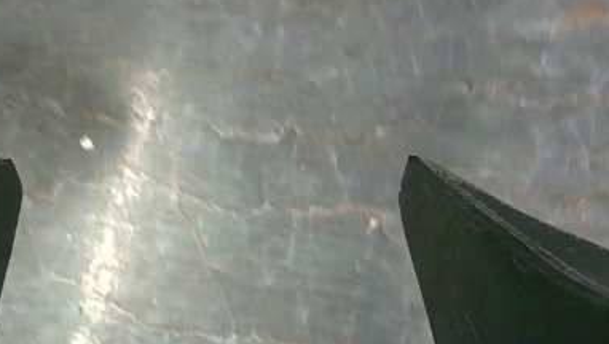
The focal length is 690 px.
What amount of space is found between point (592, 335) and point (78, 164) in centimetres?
32.8

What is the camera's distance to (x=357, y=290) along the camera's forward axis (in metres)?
0.36

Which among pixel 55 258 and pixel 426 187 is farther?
pixel 55 258

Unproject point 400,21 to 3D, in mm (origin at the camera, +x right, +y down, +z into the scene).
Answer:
(47, -76, 345)

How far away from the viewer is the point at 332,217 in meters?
0.36

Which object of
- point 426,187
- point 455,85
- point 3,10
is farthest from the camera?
point 3,10

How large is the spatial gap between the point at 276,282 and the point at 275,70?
10.9 cm

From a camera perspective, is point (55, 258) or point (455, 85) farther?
point (55, 258)

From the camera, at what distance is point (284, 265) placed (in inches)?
14.20

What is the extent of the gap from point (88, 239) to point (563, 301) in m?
0.32

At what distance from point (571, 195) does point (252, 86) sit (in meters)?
0.16

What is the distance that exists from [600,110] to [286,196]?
0.15 meters

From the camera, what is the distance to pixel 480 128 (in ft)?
1.13

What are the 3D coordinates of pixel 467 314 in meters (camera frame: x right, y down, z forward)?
(0.026, 0.023, 0.120)

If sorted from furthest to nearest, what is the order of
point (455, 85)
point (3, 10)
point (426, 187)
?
point (3, 10), point (455, 85), point (426, 187)

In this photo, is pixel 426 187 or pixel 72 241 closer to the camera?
pixel 426 187

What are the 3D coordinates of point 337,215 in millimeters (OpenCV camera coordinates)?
(15, 21, 356)

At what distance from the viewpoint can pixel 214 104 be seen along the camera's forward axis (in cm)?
35.9

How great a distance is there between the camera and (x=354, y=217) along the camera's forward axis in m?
0.35

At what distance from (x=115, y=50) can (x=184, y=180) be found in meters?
0.08

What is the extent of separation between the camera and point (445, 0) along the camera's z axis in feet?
1.12

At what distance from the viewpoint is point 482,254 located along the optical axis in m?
0.11

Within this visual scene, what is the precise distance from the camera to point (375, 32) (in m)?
0.35
